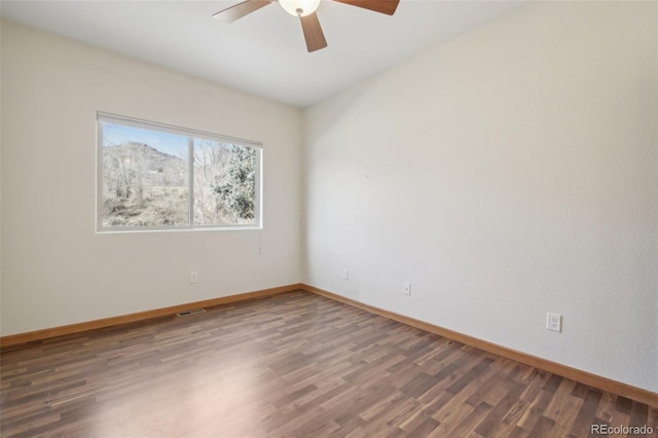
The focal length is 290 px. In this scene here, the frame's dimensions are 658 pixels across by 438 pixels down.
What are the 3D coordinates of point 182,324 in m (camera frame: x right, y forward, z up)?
(-1.45, 2.85, -1.05)

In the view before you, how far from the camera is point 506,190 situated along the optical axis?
89.8 inches

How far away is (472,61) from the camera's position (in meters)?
2.47

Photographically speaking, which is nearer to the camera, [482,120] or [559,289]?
[559,289]

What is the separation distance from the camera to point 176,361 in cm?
214

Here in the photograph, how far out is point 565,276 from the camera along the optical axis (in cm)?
200

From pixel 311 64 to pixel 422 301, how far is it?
8.77ft

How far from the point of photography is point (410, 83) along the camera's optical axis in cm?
291

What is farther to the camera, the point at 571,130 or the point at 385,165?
the point at 385,165

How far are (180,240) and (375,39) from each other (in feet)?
9.38

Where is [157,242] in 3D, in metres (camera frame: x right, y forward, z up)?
(-1.83, 3.07, -0.25)

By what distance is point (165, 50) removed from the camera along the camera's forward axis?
2.75 m

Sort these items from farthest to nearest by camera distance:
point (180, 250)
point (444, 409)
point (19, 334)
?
point (180, 250) → point (19, 334) → point (444, 409)

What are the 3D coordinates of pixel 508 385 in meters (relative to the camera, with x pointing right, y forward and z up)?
(1.17, 1.88, -1.08)

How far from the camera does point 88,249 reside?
2686 millimetres

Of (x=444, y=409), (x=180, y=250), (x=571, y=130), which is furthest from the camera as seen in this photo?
(x=180, y=250)

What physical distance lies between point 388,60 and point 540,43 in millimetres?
1292

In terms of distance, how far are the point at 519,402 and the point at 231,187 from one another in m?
3.48

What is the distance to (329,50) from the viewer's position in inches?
109

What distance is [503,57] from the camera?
2.29 metres

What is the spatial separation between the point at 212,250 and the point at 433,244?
98.8 inches

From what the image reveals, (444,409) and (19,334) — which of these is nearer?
(444,409)

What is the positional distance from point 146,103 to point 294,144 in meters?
1.87
